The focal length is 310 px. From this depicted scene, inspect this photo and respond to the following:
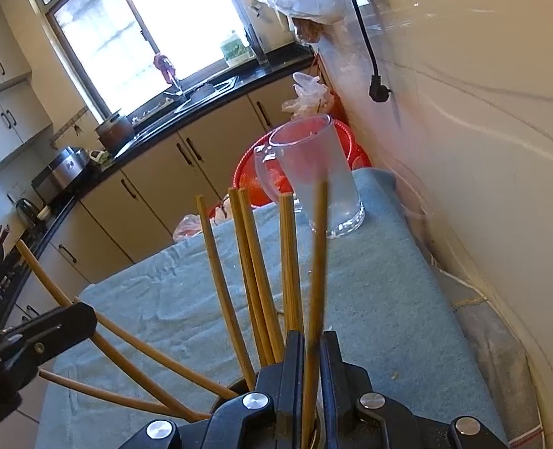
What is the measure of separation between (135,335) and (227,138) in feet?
3.68

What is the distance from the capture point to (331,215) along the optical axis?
0.40 metres

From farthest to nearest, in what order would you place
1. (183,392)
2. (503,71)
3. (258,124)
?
(258,124), (183,392), (503,71)

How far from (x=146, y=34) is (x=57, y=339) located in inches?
80.52

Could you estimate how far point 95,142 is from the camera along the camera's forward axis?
1822mm

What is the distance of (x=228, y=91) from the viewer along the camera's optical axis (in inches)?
50.92

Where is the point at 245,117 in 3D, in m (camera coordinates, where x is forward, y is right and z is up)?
(1.350, -0.146, 0.486)

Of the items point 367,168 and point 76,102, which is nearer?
point 367,168

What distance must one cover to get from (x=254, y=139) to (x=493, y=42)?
1286 millimetres

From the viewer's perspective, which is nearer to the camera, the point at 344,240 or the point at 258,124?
the point at 344,240

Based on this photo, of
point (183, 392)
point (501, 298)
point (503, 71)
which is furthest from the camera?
point (501, 298)

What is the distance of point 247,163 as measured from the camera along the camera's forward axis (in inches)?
34.22

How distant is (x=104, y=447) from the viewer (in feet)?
0.97

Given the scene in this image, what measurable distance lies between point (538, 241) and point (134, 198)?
5.473 feet

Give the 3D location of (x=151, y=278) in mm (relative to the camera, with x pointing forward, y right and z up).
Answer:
(538, -234, -95)

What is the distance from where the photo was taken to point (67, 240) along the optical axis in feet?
4.33

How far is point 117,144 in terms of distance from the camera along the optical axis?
168.3 centimetres

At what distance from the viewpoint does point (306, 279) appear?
0.38 metres

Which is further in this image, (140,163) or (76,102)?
(76,102)

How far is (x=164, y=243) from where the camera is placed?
172.8 centimetres

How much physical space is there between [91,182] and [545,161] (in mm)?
1786

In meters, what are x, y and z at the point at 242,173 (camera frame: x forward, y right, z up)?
(0.855, -0.096, 0.143)

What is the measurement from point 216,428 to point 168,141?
1482 millimetres
